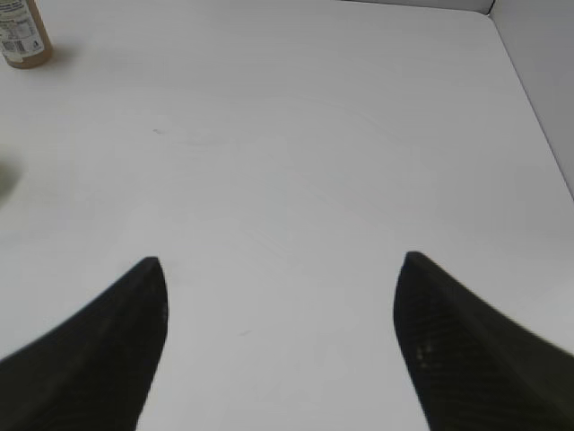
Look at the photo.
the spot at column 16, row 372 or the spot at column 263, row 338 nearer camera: The spot at column 16, row 372
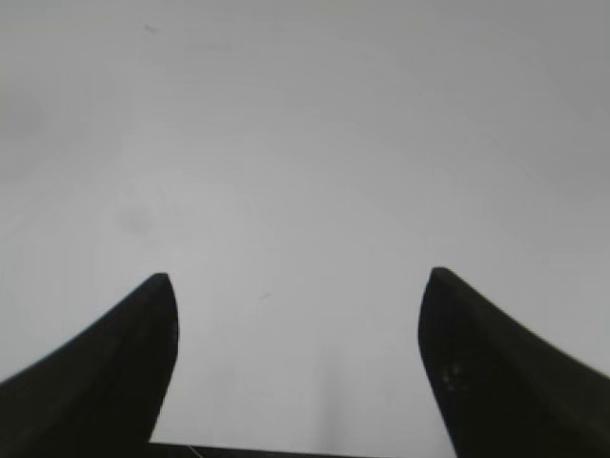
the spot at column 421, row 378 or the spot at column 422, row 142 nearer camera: The spot at column 421, row 378
